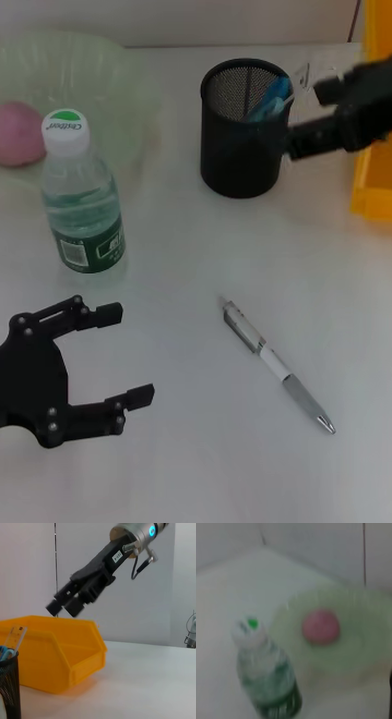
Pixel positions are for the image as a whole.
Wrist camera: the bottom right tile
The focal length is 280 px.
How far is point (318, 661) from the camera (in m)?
0.461
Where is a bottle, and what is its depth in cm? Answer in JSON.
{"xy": [265, 685], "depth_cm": 29.8}
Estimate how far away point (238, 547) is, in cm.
79.2
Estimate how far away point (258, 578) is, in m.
0.717
